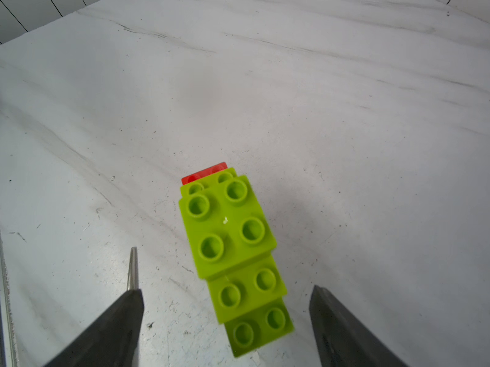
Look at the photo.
(1) Where do I need to move, side to side and up and down, to be pointing at the green toy block at (252, 286)? (in mm)
Solution: right 11mm and up 13mm
(2) What offset, measured in the gripper's frame, separates the fingertips from the lime rectangular brick at (225, 223)? (in mm)
Solution: left 0mm, up 34mm and forward 9mm
(3) Report the depth value at the green toy block at (252, 286). (in mm)
Solution: approximately 87mm
